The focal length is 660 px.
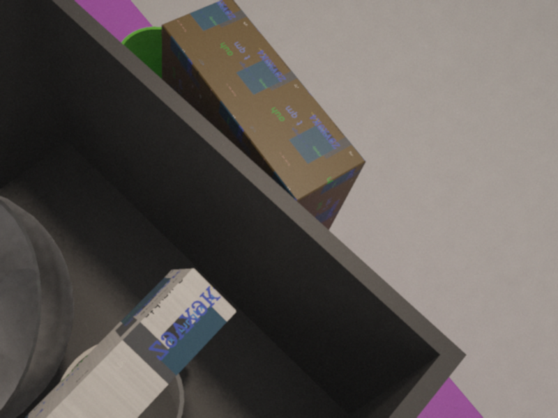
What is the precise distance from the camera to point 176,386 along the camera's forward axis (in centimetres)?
49.3

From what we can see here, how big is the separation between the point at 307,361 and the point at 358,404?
56 mm

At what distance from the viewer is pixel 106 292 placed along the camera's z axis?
599 millimetres

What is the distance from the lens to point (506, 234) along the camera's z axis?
1814mm

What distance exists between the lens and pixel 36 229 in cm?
47.5

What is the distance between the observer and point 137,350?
38.3cm

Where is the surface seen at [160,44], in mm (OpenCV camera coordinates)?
(-115, -159, 640)

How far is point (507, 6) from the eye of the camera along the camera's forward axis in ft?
7.255

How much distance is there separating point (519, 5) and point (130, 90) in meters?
2.069

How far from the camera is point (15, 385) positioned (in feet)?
1.735

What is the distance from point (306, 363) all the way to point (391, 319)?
0.609 ft

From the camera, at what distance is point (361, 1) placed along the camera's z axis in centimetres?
211.7

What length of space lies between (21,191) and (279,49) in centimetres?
144.5

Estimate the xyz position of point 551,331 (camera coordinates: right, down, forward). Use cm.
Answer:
(70.1, 31.5, 170.6)

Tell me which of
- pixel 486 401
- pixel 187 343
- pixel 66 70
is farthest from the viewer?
pixel 486 401

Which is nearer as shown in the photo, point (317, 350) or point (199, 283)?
point (199, 283)

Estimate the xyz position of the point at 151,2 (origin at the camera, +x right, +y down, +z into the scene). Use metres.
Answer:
(-0.383, -0.618, 1.981)

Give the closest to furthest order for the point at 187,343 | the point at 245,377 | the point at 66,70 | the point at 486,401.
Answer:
the point at 187,343 → the point at 66,70 → the point at 245,377 → the point at 486,401

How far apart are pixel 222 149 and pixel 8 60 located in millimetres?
204

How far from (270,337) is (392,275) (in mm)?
1145

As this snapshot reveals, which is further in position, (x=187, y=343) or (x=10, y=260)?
(x=10, y=260)

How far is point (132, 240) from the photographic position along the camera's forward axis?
0.625m

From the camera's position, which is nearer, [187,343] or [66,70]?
[187,343]
